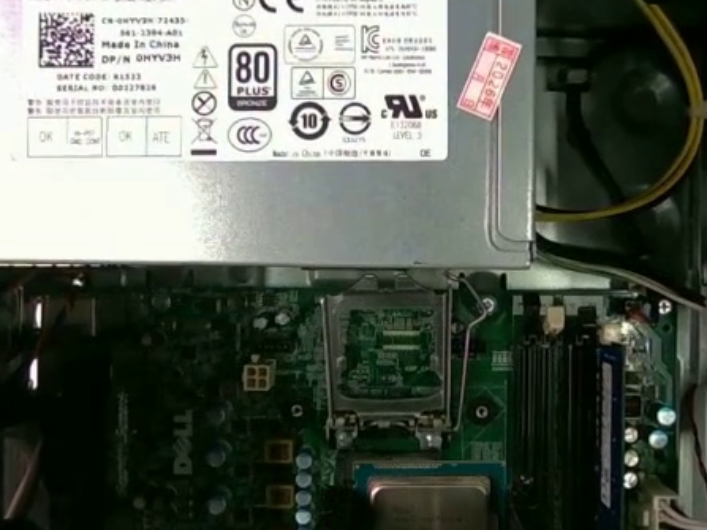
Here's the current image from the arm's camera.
| depth of the empty socket at [386, 355] | 10 inches. |
| depth of the motherboard at [206, 432] | 10 inches. |
| depth of the spot at [514, 364] | 10 inches. |
| depth of the spot at [29, 227] | 5 inches. |
| depth of the spot at [299, 59] | 4 inches. |
